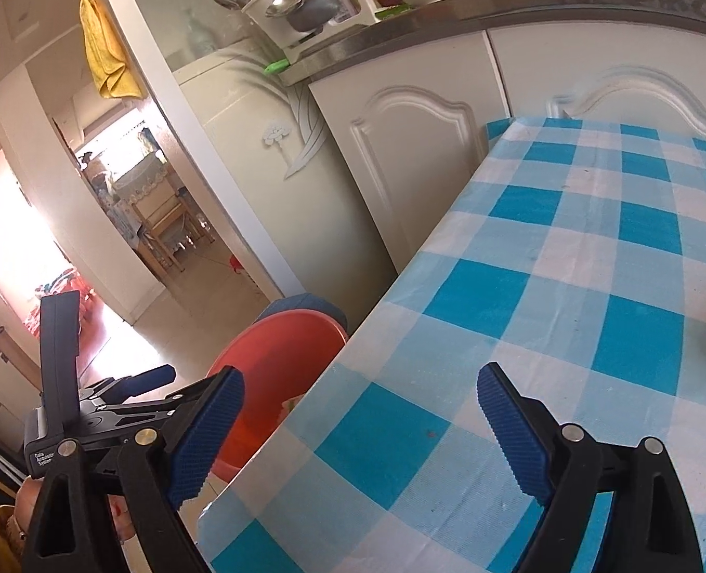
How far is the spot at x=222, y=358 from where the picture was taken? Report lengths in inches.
15.6 in.

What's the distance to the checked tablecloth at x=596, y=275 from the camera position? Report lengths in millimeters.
Somewhere near 166 mm.

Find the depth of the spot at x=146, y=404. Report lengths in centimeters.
15.6 cm.

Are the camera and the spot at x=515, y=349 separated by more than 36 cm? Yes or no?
No.

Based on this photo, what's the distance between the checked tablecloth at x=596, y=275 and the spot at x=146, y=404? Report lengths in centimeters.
Just about 29.5 cm.

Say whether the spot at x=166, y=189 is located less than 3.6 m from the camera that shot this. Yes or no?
Yes.

